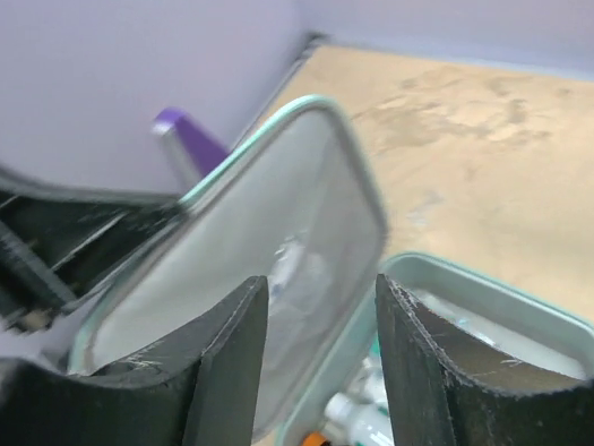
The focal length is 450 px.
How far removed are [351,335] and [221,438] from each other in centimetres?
35.9

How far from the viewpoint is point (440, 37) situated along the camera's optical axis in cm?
70.6

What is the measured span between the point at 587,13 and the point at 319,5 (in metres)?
0.441

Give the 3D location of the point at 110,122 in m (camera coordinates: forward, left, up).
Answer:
(0.653, 0.266, 0.143)

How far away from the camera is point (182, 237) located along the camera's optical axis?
0.907 ft

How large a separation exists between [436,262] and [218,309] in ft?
1.197

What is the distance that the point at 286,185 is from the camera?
30.9 cm

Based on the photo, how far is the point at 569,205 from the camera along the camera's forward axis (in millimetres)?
500

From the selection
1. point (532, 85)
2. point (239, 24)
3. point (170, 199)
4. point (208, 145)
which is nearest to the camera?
point (170, 199)

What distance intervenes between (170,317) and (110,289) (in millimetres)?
45

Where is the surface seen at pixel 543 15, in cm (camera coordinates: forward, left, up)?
(57.7, -33.0, 27.8)

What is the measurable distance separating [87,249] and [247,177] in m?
0.101

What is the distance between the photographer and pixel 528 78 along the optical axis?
2.032 ft

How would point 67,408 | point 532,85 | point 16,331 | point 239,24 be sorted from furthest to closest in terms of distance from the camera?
point 239,24
point 532,85
point 16,331
point 67,408

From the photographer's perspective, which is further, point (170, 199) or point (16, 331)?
point (170, 199)

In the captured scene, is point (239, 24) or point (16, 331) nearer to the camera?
point (16, 331)

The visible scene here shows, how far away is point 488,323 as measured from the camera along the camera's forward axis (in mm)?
460

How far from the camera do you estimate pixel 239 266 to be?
312 mm

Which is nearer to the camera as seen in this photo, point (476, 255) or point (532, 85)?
point (476, 255)

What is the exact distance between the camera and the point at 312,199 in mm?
335

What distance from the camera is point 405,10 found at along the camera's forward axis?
0.706 m

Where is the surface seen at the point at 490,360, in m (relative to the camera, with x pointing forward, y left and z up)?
(0.074, -0.033, -0.024)
